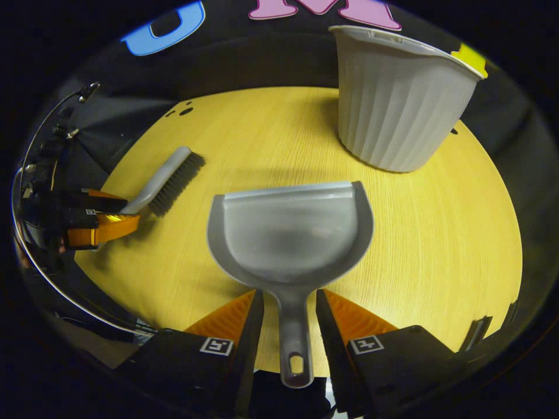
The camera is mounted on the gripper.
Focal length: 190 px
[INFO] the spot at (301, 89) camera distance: 383 millimeters
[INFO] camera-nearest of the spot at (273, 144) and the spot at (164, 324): The spot at (164, 324)
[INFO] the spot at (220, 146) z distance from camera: 309 millimeters
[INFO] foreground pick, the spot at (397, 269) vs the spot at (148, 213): The spot at (397, 269)
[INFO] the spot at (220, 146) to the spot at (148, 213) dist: 187 millimeters
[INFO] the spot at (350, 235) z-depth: 191 millimeters
